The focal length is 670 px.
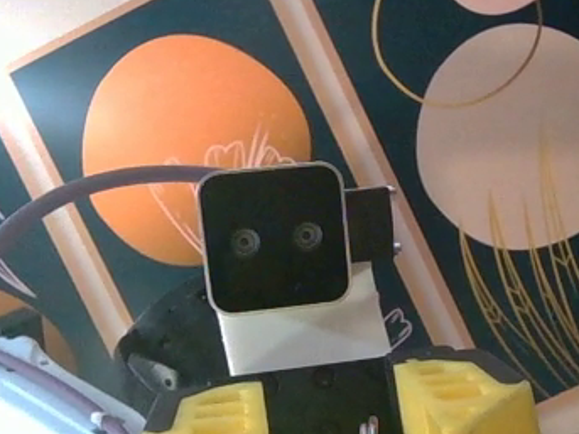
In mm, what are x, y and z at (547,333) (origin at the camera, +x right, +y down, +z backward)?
(298, 134, -737)

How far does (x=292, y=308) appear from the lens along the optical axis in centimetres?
19.8

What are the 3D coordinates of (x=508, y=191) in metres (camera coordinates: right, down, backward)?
(0.250, -0.029, -0.744)

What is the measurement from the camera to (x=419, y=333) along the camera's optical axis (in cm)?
75.6

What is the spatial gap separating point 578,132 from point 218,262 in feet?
2.131

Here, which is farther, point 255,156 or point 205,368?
point 255,156

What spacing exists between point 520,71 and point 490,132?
0.076 metres

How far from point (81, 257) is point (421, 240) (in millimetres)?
397

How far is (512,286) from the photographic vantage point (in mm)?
743

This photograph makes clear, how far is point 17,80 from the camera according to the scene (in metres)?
0.809

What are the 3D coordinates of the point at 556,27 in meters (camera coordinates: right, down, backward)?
(0.299, -0.212, -0.734)

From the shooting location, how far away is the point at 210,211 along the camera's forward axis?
19.4 cm

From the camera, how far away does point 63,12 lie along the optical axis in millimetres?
801

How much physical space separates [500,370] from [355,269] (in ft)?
0.198

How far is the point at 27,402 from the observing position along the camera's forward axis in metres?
0.376

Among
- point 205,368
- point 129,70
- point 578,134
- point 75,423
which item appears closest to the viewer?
point 205,368

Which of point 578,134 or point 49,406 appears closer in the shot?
point 49,406

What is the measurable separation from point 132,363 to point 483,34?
0.609 metres

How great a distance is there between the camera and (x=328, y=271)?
0.648ft

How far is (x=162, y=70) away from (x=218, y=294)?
24.97 inches

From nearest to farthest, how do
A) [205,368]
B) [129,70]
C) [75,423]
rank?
[205,368]
[75,423]
[129,70]

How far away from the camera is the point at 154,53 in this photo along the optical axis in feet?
2.590
